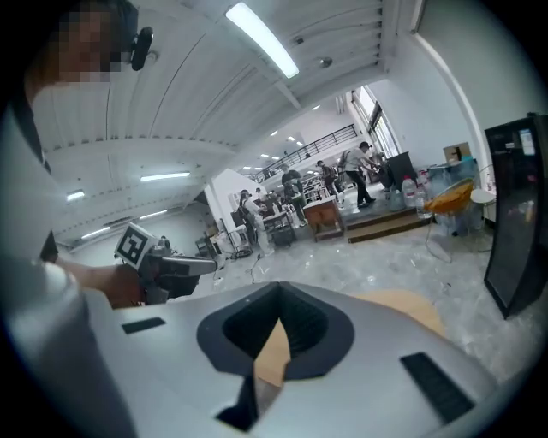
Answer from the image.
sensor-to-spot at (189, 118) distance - 1.6 metres.
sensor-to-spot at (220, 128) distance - 2.2 metres.
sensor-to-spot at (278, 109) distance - 2.3 metres.
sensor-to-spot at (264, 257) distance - 2.9 metres.
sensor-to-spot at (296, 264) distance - 2.0 metres.
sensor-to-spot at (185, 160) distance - 2.6 metres.
